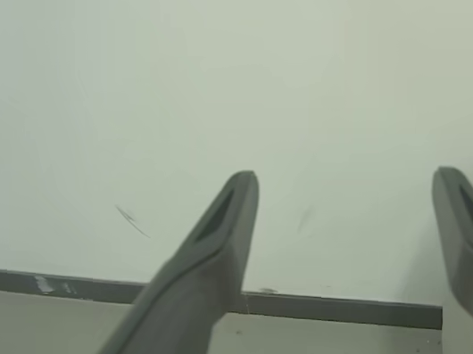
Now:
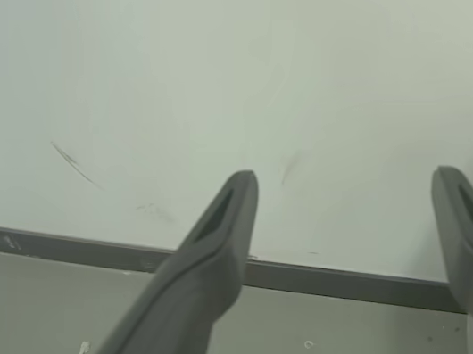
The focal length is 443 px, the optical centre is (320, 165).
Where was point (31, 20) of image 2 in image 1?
[111, 118]
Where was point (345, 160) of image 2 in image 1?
[346, 213]
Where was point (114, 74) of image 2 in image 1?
[172, 155]
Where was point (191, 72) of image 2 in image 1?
[231, 153]
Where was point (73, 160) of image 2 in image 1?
[130, 219]
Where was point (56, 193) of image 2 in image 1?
[112, 245]
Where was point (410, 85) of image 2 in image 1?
[390, 159]
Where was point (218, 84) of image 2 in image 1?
[251, 161]
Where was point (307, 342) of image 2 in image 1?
out of view
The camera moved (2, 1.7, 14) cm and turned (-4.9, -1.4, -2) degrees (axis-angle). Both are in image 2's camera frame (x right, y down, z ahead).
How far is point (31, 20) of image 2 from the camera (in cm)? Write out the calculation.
Same point in image 1: (111, 118)
Lens distortion: small
Without the rotation = (111, 118) rotated by (4.9, 1.4, 2) degrees = (124, 73)
Parallax in x = 124 - 31 = 93 px
Pixels from centre = 124 - 320 = -196 px
Depth = (focal length * move right - pixels from centre * move ahead) / parallax = (443 * 2 - (-196) * 14) / 93 = (886 - (-2744)) / 93 = 3630 / 93 = 39.0 cm
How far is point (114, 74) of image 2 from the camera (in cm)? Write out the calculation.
Same point in image 1: (172, 155)
Lens distortion: small
Without the rotation = (172, 155) rotated by (4.9, 1.4, 2) degrees = (184, 112)
Parallax in x = 184 - 114 = 70 px
Pixels from centre = 184 - 320 = -136 px
Depth = (focal length * move right - pixels from centre * move ahead) / parallax = (443 * 2 - (-136) * 14) / 70 = (886 - (-1904)) / 70 = 2790 / 70 = 39.9 cm
